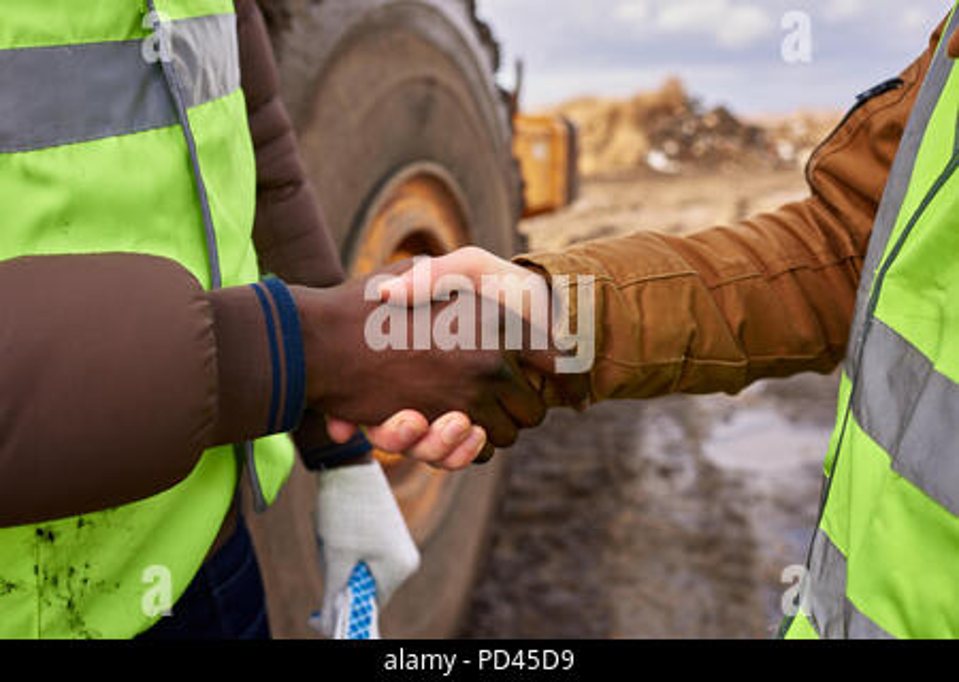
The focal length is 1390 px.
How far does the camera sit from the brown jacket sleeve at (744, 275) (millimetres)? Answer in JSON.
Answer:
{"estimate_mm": 998}
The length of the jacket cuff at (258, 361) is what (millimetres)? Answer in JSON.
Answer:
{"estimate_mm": 98}
